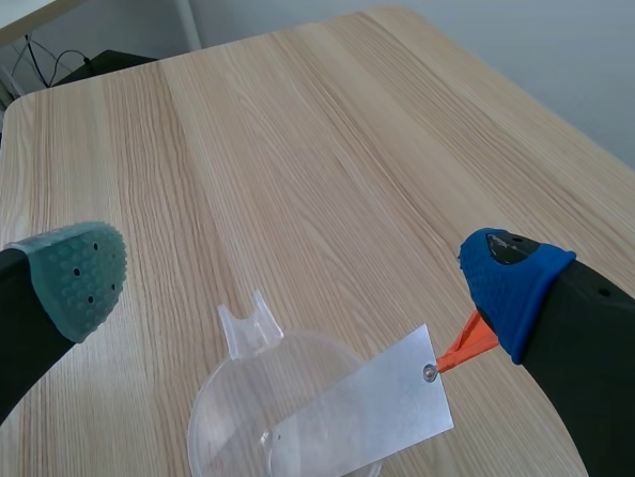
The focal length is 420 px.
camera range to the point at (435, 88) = 508 millimeters
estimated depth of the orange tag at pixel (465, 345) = 157 millimeters
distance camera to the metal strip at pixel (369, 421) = 190 millimeters
